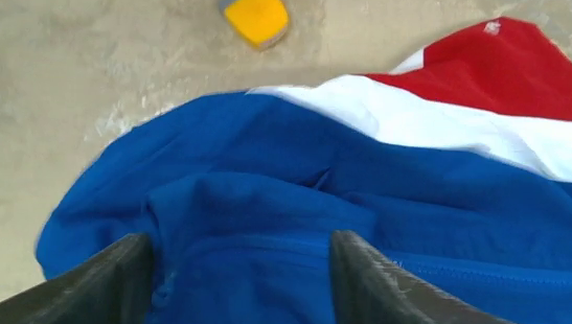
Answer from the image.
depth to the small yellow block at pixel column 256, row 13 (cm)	36.3
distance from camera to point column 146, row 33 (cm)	38.6
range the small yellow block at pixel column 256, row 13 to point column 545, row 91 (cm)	21.8
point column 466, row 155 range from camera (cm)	29.6
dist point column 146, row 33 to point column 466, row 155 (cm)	27.7
